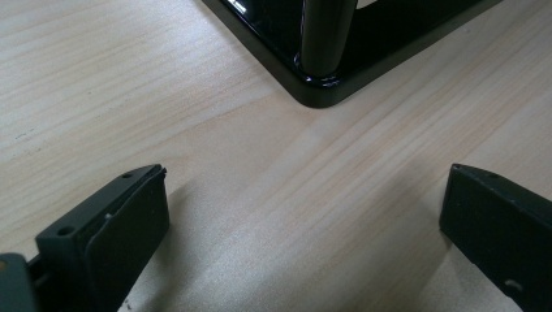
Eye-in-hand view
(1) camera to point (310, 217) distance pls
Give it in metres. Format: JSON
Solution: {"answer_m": 0.10}
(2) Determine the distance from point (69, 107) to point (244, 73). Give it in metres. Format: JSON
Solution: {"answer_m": 0.08}
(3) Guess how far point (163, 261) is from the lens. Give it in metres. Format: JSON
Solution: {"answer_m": 0.09}
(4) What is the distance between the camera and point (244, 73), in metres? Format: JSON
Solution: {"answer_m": 0.13}
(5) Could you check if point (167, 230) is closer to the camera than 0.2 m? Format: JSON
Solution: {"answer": true}
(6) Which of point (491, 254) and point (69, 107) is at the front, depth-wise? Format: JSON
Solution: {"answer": "point (491, 254)"}
